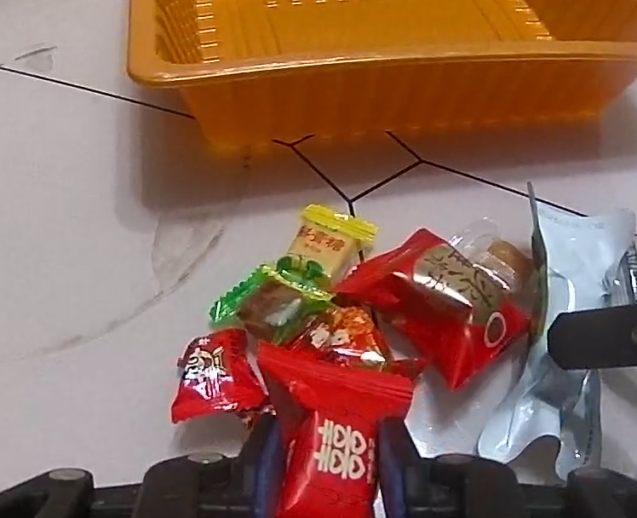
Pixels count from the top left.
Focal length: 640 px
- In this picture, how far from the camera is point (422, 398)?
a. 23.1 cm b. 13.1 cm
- a
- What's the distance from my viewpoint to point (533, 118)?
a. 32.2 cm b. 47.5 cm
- a
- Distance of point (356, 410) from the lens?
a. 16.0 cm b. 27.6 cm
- a
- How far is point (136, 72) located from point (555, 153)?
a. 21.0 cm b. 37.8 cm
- a
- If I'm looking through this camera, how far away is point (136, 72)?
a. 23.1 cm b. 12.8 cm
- a
